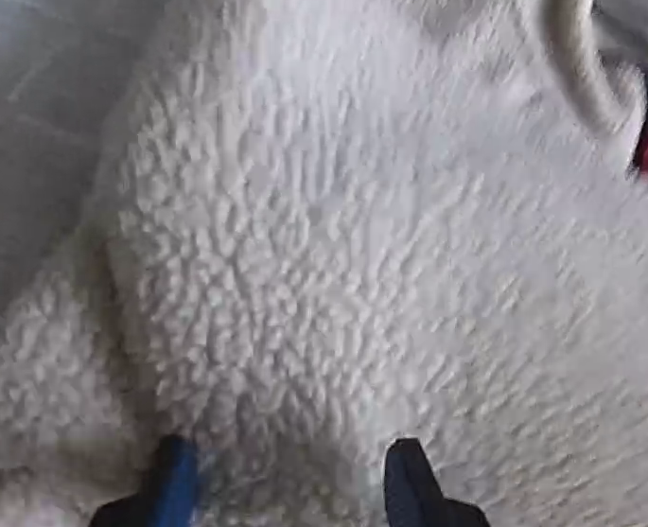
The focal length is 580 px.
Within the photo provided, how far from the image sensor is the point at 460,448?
142mm

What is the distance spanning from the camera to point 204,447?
0.126 m

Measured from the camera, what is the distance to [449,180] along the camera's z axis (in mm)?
182

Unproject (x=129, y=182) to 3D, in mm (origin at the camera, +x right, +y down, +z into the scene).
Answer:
(-47, -20, 136)

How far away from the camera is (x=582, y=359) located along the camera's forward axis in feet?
0.551

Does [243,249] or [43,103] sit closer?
[243,249]

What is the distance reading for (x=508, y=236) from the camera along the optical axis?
18.0 cm

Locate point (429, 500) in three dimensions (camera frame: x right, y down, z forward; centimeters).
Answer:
(2.0, 4.3, 9.9)

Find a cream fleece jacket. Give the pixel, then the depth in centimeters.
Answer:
[408, 233], 16.1 centimeters

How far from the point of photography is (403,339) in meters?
0.145

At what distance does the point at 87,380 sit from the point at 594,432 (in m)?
0.142

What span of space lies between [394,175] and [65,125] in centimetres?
11.2

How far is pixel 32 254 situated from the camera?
6.20 inches

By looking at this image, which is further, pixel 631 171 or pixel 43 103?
pixel 631 171

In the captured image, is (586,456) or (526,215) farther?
(526,215)

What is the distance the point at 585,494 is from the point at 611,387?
3.8cm

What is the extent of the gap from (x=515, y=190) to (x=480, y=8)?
0.131m

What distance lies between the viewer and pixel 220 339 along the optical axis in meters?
0.128
